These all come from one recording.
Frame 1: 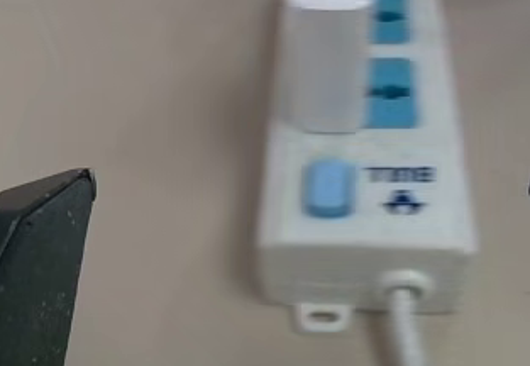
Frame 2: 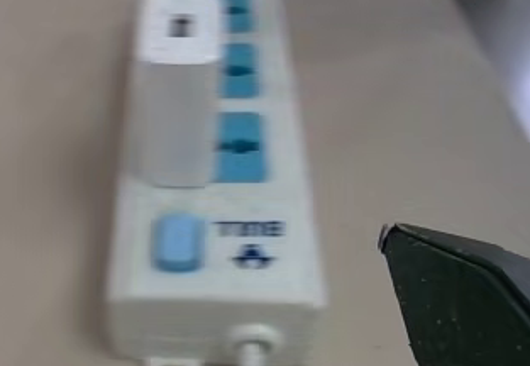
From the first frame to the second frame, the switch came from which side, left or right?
right

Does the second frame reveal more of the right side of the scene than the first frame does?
yes

